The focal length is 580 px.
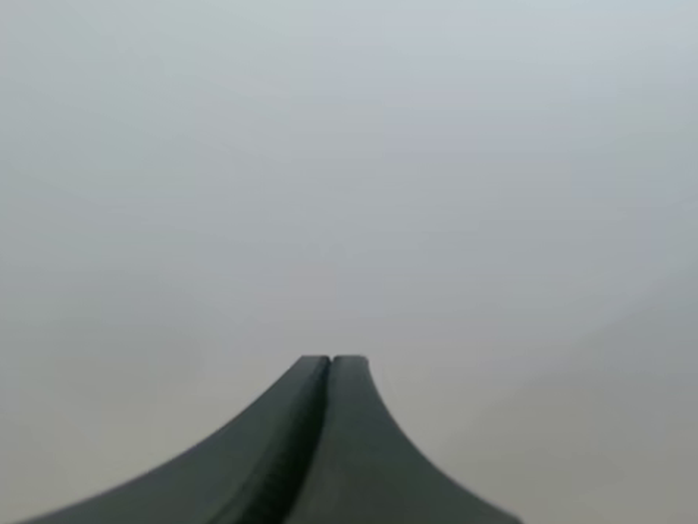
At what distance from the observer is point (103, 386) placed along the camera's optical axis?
0.541 m

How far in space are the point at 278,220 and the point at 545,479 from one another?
1.146 ft

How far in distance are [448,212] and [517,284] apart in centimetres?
9.2

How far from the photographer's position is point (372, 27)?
1.486ft

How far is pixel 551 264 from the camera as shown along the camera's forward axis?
0.506m

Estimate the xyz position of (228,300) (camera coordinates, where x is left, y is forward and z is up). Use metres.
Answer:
(0.106, 0.521, -0.033)

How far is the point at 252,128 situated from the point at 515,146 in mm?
225

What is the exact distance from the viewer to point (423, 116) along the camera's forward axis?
0.477 m

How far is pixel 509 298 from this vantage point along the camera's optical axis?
0.513 meters

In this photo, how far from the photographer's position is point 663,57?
17.97 inches

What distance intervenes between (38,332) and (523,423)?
1.467 ft

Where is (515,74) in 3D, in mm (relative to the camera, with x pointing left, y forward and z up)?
(-139, 464, 158)

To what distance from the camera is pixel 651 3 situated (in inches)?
17.25

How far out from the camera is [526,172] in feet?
1.605

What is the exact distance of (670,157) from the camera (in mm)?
484

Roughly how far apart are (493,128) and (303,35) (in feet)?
0.575

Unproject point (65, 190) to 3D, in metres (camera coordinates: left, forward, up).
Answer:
(0.239, 0.498, 0.061)

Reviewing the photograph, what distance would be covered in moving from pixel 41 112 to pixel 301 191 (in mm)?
220
